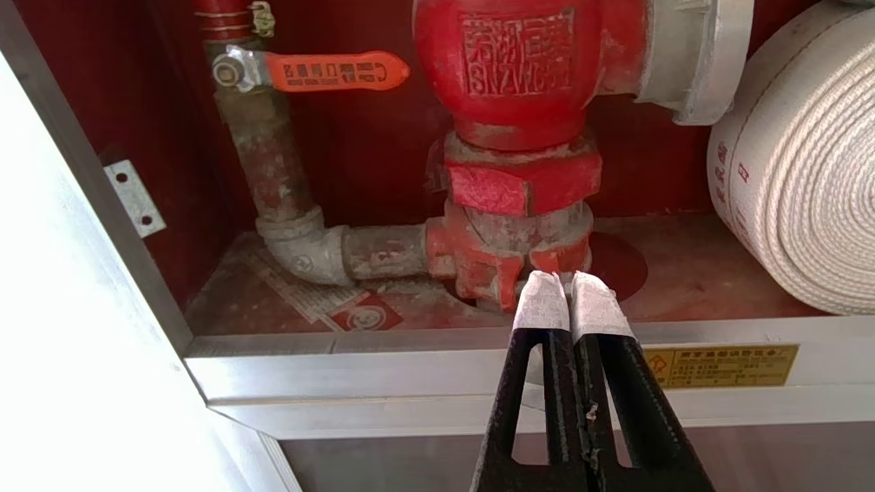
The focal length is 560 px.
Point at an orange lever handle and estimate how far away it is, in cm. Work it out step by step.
Pixel: (371, 70)
Endpoints: (269, 73), (409, 70)
Apparent size = sqrt((409 - 269)^2 + (73 - 70)^2) = 140 px
True size: about 7.1 cm
Depth = focal length * true size / apparent size = 560 * 7.1 / 140 = 28.4 cm
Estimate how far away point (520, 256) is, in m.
0.34
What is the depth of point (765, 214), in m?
0.31
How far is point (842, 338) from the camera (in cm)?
32.1
